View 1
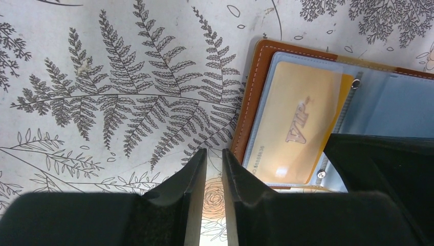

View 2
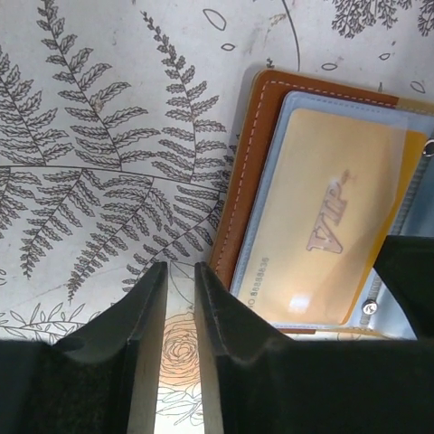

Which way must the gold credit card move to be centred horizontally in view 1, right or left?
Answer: left
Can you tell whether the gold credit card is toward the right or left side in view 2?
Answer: right
